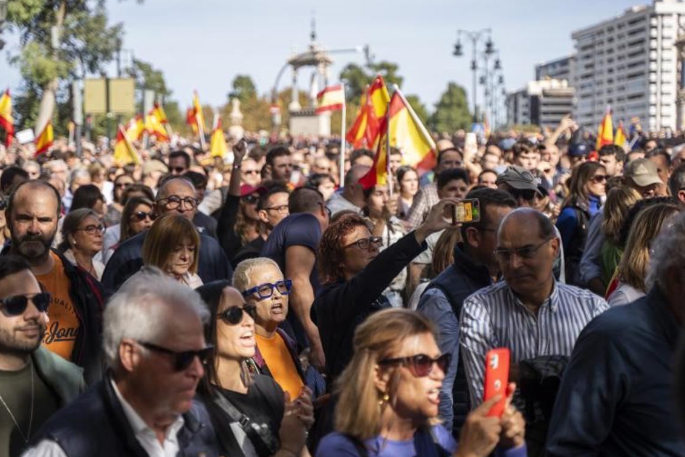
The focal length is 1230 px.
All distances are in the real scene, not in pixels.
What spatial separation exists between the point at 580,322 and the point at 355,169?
610cm

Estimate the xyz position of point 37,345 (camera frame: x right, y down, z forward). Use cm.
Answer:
(-108, 42, 437)

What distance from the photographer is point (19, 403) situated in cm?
426

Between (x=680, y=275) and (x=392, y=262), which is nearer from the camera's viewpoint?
(x=680, y=275)

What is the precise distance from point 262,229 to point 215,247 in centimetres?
146

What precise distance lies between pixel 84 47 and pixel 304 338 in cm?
4316

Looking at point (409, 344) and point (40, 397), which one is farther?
point (40, 397)

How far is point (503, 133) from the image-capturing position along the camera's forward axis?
31.3 meters

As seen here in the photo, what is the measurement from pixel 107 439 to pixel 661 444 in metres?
1.51

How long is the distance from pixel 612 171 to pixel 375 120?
2.84 m

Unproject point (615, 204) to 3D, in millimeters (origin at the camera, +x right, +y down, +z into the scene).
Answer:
(1638, -145, 7361)

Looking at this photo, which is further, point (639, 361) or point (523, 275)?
point (523, 275)

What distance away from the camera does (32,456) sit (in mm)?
3177

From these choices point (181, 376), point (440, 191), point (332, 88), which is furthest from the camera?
point (332, 88)

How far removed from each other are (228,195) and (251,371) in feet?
18.0

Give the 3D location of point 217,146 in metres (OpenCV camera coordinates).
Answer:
(-2.17, -1.42, 21.29)

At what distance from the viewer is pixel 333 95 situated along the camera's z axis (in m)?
18.4

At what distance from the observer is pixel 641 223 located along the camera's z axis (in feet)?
17.6

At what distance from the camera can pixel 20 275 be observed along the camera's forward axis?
442cm

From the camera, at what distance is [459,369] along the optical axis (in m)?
5.04

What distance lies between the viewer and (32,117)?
159ft

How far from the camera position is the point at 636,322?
3.44 meters

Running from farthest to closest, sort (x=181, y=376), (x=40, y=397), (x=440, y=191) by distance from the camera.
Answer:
(x=440, y=191) → (x=40, y=397) → (x=181, y=376)
